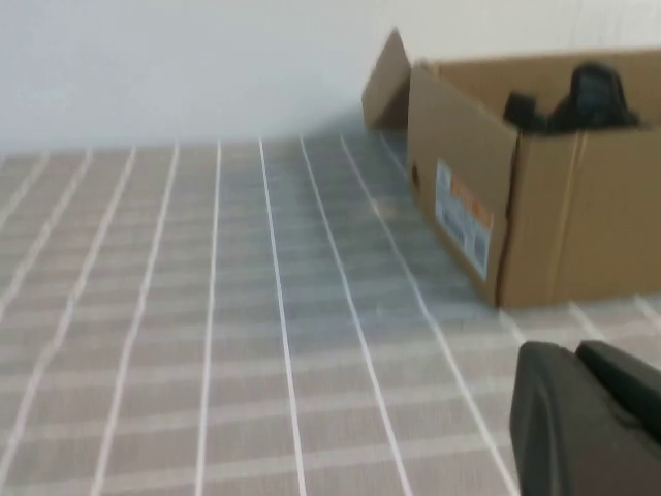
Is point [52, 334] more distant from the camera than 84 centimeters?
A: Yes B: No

B

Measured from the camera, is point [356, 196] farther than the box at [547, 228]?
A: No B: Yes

B

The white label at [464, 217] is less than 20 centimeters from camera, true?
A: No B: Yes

A

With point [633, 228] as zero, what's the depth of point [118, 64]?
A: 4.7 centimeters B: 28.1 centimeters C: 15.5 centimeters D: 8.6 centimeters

B

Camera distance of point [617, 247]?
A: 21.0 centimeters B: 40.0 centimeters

B

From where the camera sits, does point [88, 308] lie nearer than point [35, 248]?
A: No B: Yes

B

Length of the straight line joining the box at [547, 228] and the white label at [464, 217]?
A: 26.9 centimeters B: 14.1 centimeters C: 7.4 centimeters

C

